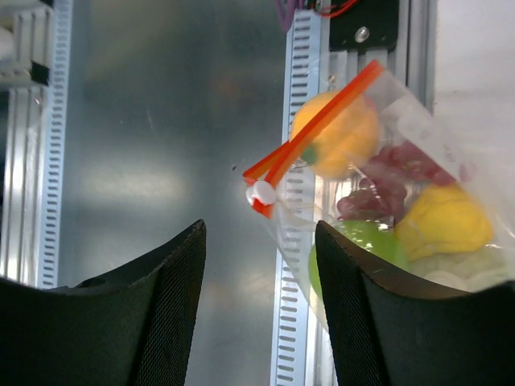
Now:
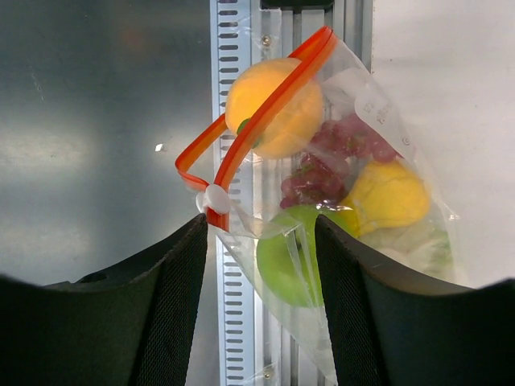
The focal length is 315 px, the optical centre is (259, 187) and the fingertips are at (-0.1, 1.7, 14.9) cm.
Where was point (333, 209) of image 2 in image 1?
[386, 228]
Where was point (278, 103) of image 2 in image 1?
[324, 119]
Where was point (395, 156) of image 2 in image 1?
[451, 179]
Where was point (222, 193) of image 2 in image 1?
[268, 187]
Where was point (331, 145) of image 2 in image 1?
[388, 168]
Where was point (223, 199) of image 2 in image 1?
[268, 192]
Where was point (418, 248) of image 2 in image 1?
[479, 274]
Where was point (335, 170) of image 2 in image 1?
[392, 191]
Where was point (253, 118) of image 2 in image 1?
[302, 131]
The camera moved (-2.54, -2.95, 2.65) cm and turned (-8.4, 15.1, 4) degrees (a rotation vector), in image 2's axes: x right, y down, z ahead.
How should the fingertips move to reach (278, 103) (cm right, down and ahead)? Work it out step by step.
In image 1: (324, 119)
Lens distortion: small
Without the rotation = (324, 119) rotated by (8.4, -15.1, -4) degrees = (234, 69)
Shift in x = 234 - 278 = -44 px
Pixels from centre = 234 - 259 = -25 px
Depth = (focal length * move right - pixels from centre * move ahead) / shift = (315 * (-2.54) - (-25) * 2.65) / (-44) = (-800.1 - (-66.25)) / (-44) = -733.85 / (-44) = 16.7 cm
Right of the camera = (x - centre x) * depth / focal length = (278 - 259) * 16.7 / 315 = 1.0 cm
Down from the camera = (y - centre y) * depth / focal length = (103 - 187) * 16.7 / 315 = -4.5 cm
From the fingertips = (right, down, depth) - fingertips = (1.0, -4.5, 16.7) - (-0.1, 1.7, 14.9) = (1.1, -6.2, 1.8) cm
Between the fingers? no
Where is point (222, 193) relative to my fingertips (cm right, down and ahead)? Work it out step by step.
In image 1: (268, 187)
Lens distortion: small
Without the rotation = (268, 187) rotated by (8.4, -15.1, -4) degrees = (181, 142)
Shift in y = 142 - 193 = -51 px
Pixels from centre = 142 - 187 = -45 px
Depth = (focal length * move down - pixels from centre * move ahead) / shift = (315 * (-2.95) - (-45) * 2.65) / (-51) = (-929.25 - (-119.25)) / (-51) = -810 / (-51) = 15.9 cm
Right of the camera = (x - centre x) * depth / focal length = (222 - 259) * 15.9 / 315 = -1.9 cm
Down from the camera = (y - centre y) * depth / focal length = (193 - 187) * 15.9 / 315 = 0.3 cm
From the fingertips = (right, down, depth) - fingertips = (-1.9, 0.3, 15.9) - (-0.1, 1.7, 14.9) = (-1.8, -1.4, 1.0) cm
Between the fingers? no
